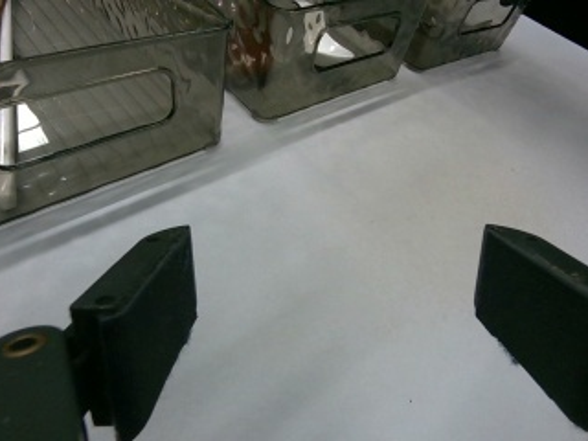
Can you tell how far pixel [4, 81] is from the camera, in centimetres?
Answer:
14.5 centimetres
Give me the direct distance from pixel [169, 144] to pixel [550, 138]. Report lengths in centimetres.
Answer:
31.0 centimetres
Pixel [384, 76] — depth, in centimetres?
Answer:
33.0 centimetres
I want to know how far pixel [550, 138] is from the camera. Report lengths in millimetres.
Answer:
333 millimetres
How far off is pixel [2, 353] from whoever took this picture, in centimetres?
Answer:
6.2 centimetres
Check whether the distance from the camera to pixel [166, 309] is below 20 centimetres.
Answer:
yes
